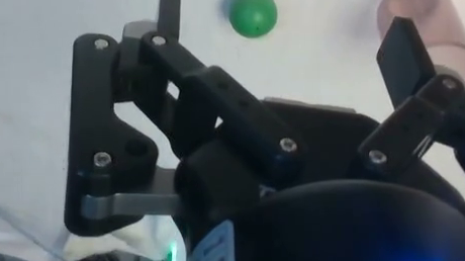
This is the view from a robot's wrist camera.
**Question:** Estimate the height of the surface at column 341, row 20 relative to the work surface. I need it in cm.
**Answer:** 0

